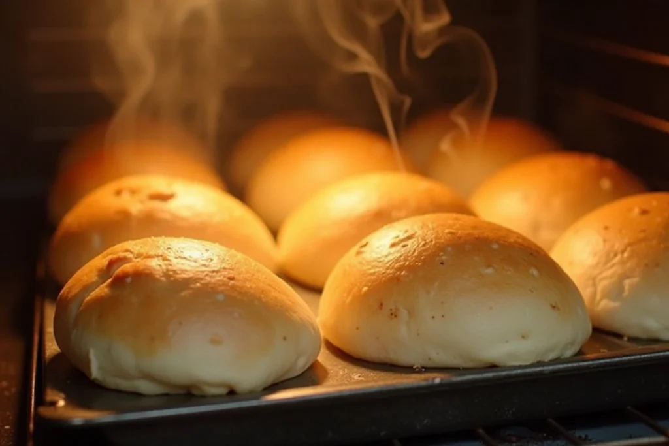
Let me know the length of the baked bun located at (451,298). 9.7 cm.
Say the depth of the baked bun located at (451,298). 55.1 cm.
